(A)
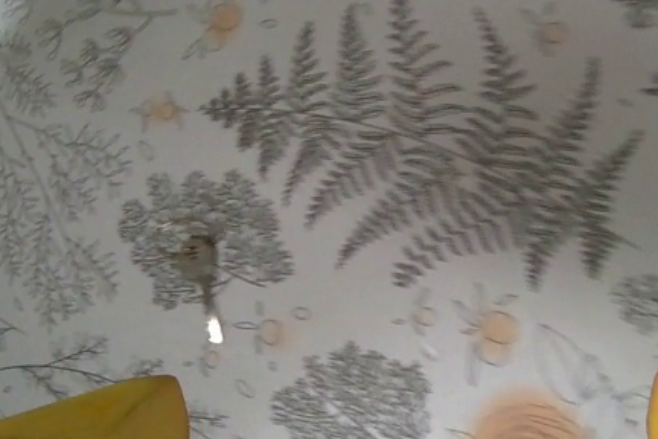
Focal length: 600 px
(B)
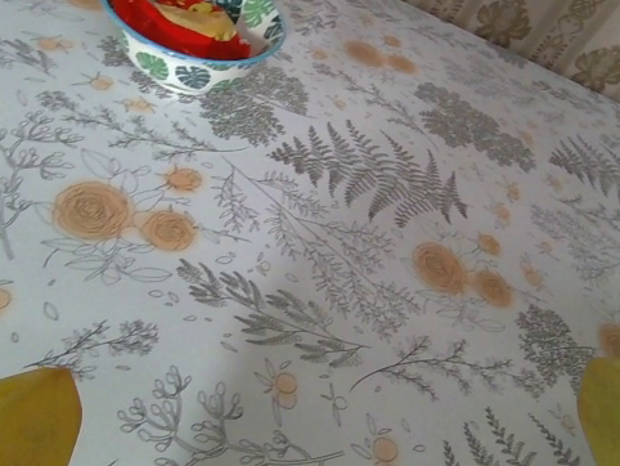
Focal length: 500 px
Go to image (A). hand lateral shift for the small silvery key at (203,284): Left 78 millimetres.
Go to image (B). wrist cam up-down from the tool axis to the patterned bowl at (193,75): Up 9 millimetres.
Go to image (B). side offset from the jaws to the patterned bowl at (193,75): Left 80 millimetres.
